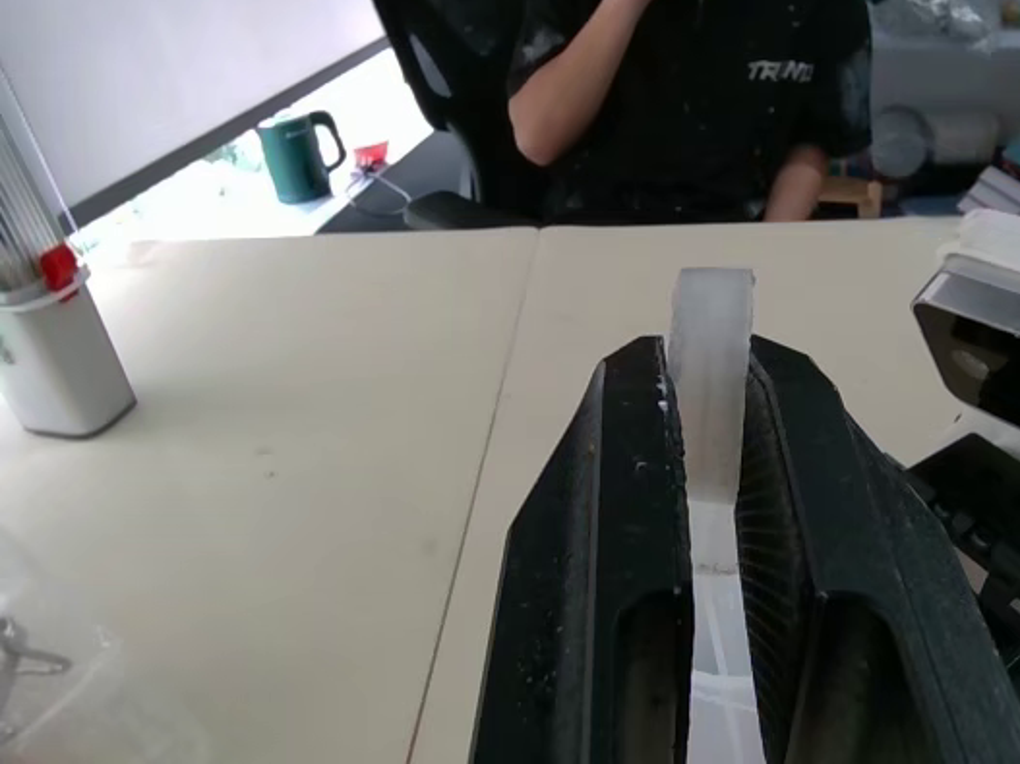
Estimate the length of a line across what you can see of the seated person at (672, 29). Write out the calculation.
Real size ≈ 42.6 cm
Endpoints: (521, 29), (870, 29)
Size in pixels = 870 − 521 = 349 px
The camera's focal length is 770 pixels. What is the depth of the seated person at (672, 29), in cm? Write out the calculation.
Distance from the camera = focal length × real size / size in pixels = 770 × 42.6 / 349 = 94.0 cm
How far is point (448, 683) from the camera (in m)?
0.310
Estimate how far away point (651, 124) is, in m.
0.928
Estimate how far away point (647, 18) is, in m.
0.877
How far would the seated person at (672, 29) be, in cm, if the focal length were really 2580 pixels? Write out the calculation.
Distance from the camera = focal length × real size / size in pixels = 2580 × 42.6 / 349 = 314.9 cm
